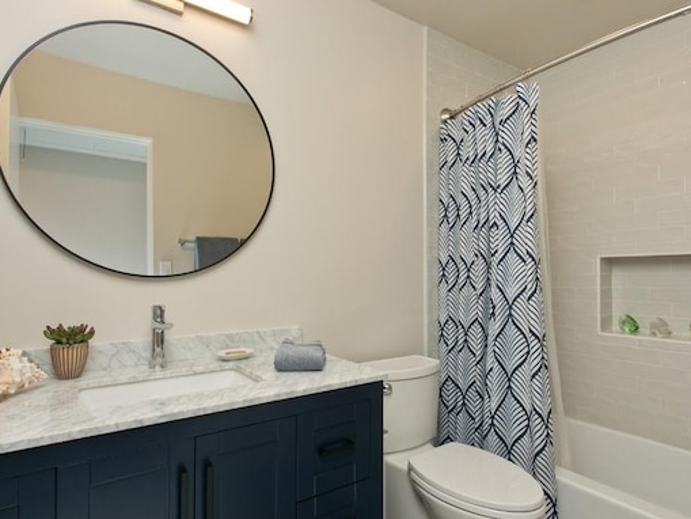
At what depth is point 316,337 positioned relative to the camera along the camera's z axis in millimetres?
1827

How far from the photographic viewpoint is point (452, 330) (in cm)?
207

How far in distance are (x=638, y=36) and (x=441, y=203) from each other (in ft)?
4.33

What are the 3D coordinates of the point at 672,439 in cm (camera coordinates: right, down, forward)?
(153, 84, 189)

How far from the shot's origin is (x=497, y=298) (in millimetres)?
1753

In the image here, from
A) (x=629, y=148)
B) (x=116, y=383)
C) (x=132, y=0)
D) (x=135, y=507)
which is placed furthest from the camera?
(x=629, y=148)

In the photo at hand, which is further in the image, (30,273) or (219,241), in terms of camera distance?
(219,241)

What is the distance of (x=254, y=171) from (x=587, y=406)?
2.10 metres

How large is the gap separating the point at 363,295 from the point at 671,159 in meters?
1.61

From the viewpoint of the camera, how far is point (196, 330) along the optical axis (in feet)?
5.03

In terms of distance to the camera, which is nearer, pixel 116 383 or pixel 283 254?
pixel 116 383

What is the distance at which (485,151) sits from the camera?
1.91 m

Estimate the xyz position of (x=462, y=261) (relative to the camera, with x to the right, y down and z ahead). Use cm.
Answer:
(58, 1, 203)

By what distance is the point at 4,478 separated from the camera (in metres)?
0.80

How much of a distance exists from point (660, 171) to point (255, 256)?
1.97 metres

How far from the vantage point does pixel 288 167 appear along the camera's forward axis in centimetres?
178

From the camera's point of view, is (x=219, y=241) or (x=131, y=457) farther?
(x=219, y=241)

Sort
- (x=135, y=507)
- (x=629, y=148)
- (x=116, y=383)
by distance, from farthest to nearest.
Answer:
(x=629, y=148)
(x=116, y=383)
(x=135, y=507)

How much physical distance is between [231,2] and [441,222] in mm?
1366

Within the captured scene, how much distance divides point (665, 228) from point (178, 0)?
91.2 inches

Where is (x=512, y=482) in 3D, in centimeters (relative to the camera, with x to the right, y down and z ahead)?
(55, 74, 134)

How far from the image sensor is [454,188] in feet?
6.96

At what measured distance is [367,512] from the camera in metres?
1.25
